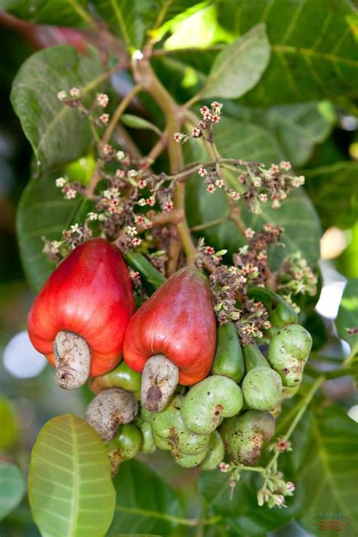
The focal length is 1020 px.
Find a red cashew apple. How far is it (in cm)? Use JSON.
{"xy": [84, 313], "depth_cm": 61.0}
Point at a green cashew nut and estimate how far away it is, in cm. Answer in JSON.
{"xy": [177, 430], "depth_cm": 59.9}
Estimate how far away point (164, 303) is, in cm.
60.7
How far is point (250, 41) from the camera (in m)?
0.786
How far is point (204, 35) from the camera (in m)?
0.849
